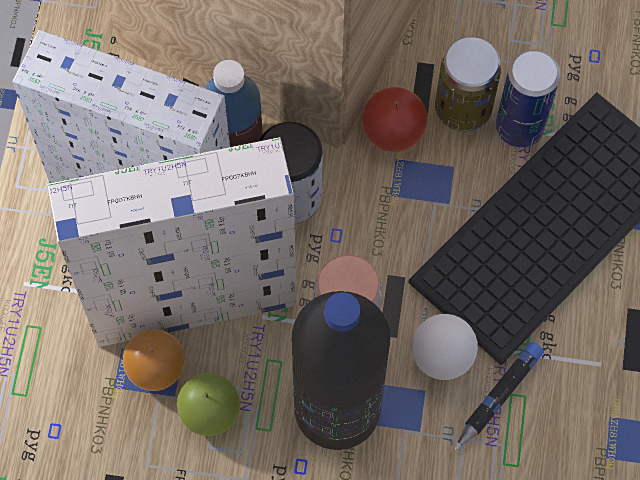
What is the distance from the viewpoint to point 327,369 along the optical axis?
1.490 metres

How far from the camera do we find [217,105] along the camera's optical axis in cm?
154.1

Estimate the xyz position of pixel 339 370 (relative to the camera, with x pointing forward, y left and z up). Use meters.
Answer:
(1.489, -0.017, -0.114)

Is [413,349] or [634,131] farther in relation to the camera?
[634,131]

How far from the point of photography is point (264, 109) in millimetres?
1839

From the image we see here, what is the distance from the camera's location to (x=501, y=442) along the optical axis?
5.646ft

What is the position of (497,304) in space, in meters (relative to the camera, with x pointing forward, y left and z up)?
(1.756, -0.183, -0.067)

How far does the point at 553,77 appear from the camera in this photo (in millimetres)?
1720

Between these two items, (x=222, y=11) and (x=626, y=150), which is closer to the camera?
(x=222, y=11)

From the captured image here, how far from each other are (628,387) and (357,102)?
409 millimetres

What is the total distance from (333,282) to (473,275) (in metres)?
0.175

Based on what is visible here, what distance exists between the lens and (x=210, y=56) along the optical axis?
1783 mm

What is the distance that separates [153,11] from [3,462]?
19.03 inches

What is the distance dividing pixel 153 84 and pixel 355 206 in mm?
343

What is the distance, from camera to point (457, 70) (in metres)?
1.748

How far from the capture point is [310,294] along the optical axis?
177.7cm

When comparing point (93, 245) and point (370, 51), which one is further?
point (370, 51)
